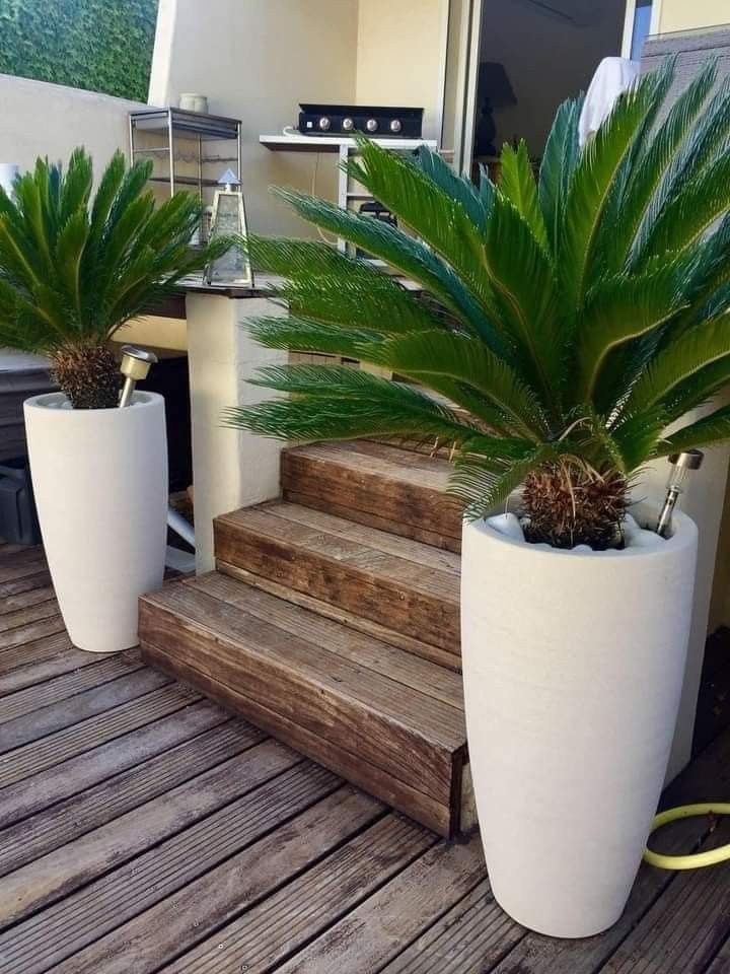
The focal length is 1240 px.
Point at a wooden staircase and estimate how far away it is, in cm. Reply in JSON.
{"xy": [338, 625], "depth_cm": 316.7}
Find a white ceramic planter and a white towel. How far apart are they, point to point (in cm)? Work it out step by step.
White ceramic planter: at (571, 715), depth ≈ 229.1 cm
White towel: at (604, 93), depth ≈ 457.9 cm
Offset across the image ≈ 194.3 cm
Depth offset = 457.9 - 229.1 = 228.8 cm
Total distance = sqrt(offset across the image^2 + depth offset^2) = sqrt(194.3^2 + 228.8^2) = 300.2 cm
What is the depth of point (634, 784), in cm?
233.6
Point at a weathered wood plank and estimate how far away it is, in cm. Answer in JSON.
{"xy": [304, 679], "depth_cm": 289.4}
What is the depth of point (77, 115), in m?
5.977
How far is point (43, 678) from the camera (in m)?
3.271
